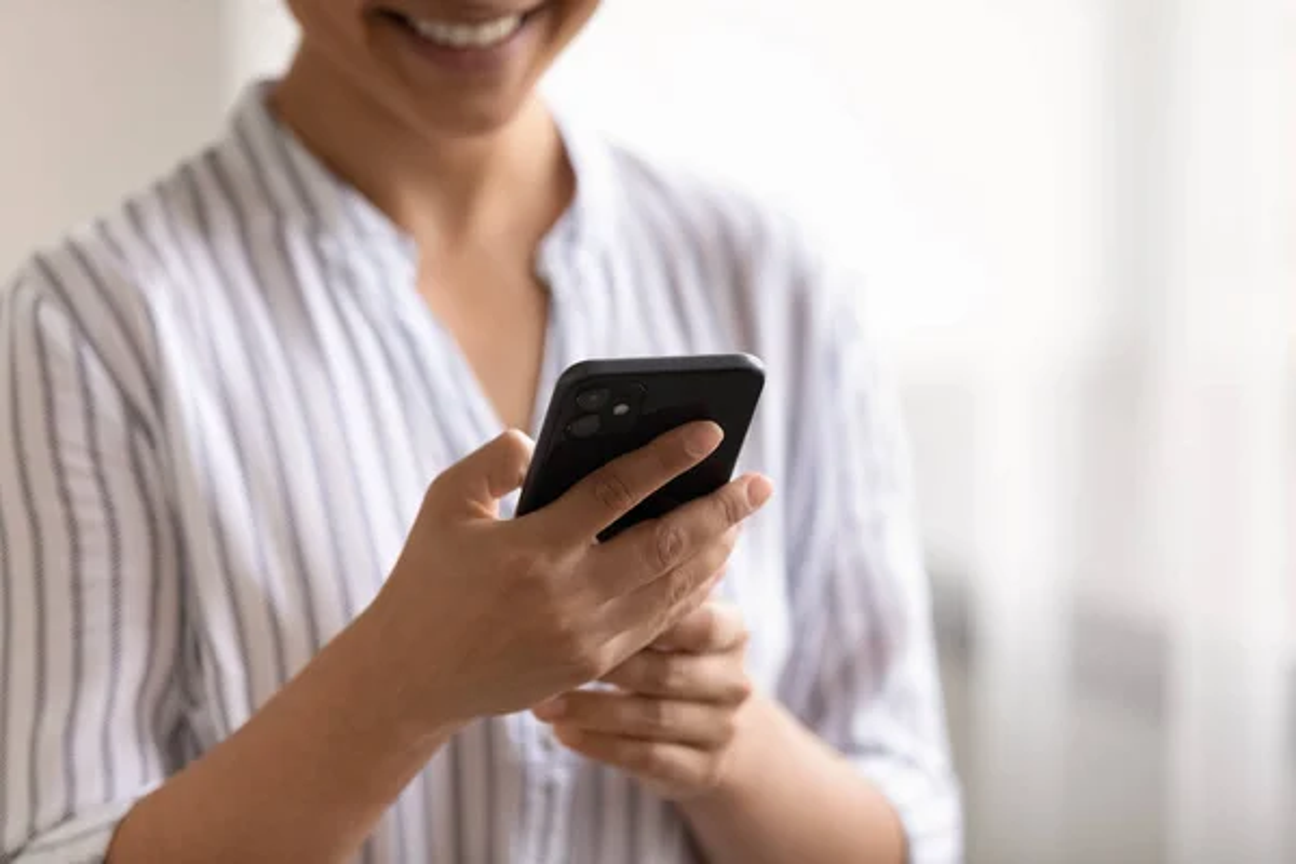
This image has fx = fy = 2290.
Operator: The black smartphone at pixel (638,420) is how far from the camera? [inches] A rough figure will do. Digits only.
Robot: 32
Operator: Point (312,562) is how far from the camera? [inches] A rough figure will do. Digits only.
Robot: 38
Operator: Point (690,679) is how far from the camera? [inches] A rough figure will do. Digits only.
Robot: 37
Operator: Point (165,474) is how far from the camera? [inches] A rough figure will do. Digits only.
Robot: 37
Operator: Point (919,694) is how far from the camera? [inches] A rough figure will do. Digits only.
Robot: 42
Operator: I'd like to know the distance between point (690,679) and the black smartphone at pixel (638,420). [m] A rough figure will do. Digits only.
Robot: 0.16
